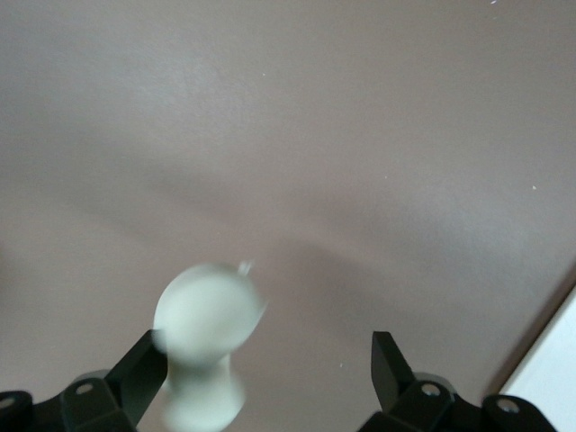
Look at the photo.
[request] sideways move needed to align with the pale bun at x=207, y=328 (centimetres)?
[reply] 3 cm left
